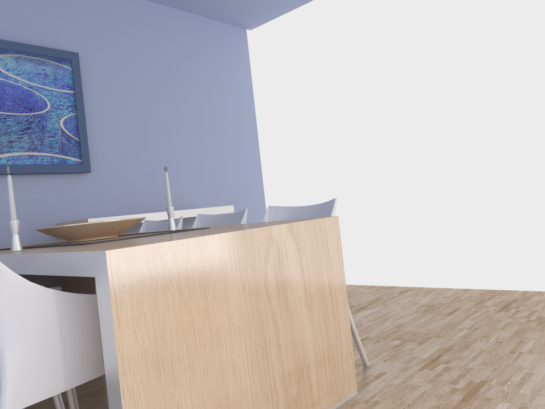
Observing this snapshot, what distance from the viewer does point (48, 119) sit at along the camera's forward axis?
3.33 metres

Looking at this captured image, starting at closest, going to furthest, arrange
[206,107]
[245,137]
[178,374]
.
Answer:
[178,374]
[206,107]
[245,137]

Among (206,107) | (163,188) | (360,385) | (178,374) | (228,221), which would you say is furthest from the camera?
(206,107)

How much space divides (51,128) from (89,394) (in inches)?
77.0

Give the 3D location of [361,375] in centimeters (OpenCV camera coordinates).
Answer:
(39, 76, 209)

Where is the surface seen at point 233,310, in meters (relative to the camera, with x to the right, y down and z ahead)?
(-0.12, 0.33, 1.45)

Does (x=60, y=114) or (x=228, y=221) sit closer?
(x=228, y=221)

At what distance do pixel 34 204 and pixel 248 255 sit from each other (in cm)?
238

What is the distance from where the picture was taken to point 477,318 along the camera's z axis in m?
2.79

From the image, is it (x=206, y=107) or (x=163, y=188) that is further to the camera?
(x=206, y=107)

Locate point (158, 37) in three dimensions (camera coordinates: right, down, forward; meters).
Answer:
(-1.01, -1.47, 4.17)

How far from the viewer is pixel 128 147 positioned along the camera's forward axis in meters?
3.86

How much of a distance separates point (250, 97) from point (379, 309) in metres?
2.70

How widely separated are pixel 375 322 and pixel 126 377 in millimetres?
2049

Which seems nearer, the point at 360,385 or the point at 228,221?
the point at 360,385

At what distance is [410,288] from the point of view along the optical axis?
12.7 ft

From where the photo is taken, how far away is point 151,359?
4.02 ft

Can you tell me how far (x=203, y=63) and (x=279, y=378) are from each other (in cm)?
361

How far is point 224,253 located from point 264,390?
47 centimetres

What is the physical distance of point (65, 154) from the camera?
3.40 meters

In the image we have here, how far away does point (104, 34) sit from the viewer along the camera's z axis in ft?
12.4

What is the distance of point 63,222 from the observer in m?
3.33

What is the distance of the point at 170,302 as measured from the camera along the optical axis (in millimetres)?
1282
